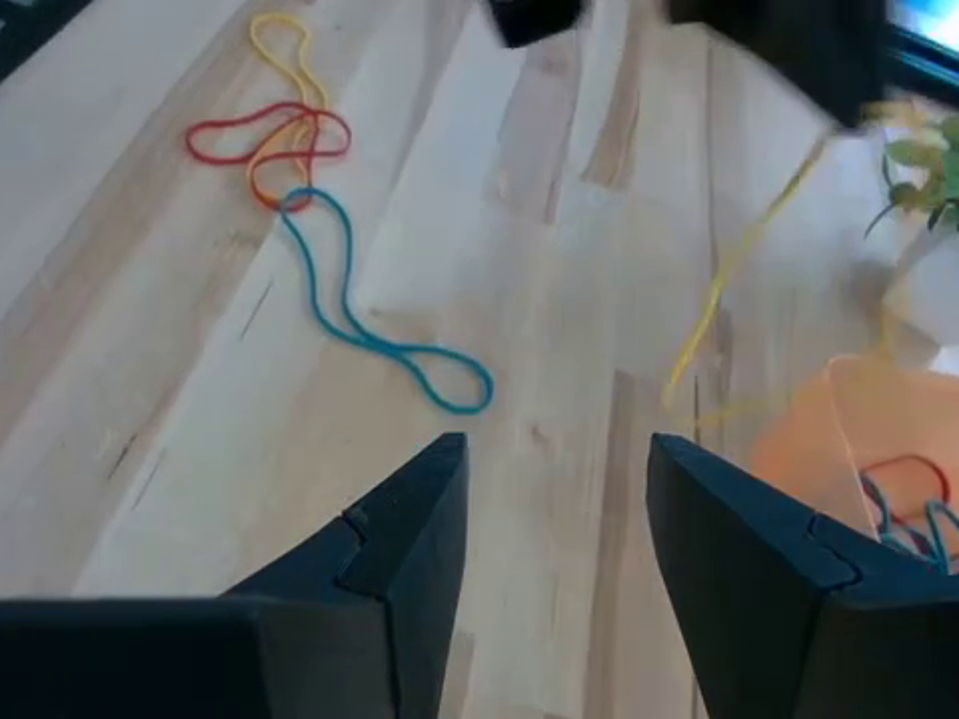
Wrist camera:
What forward advance puts the fingertips level with the orange bin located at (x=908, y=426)?
(A) 42.2cm
(B) 19.3cm
B
Is the orange bin on the left or right of the gripper as seen in the photo?
(A) right
(B) left
A
